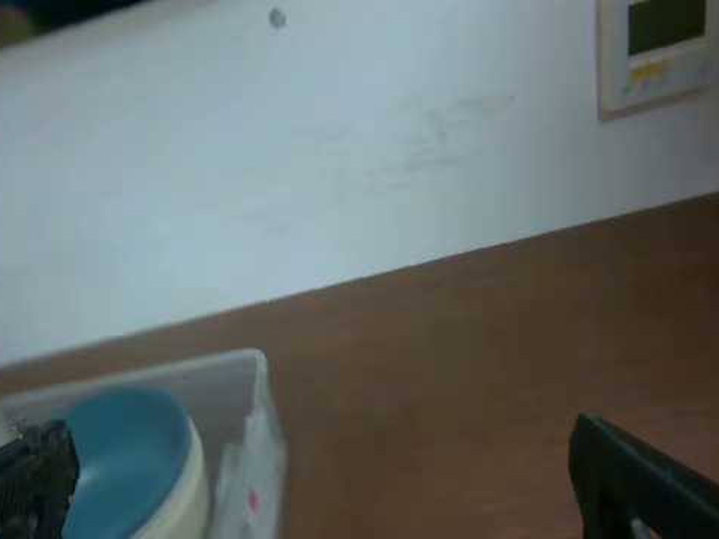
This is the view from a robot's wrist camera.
Input: distance camera the container at (x=241, y=376)
(in cm) Just the number.
Output: 37.4
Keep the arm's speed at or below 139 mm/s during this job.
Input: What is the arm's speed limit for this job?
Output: The arm's speed limit is 139 mm/s.
Input: How distant is the wall panel at (x=667, y=47) from the container at (x=241, y=376), in cm? Just the number.
Output: 56.1
Input: I'd like the distance from the camera to point (x=231, y=77). (in cm) Just the number.
Output: 55.0
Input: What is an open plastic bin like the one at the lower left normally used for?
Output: Holding and storing items
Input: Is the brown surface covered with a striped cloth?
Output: No, no striped cloth is covering the brown surface.
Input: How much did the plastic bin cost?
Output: I can't tell the bin's price from the photo.
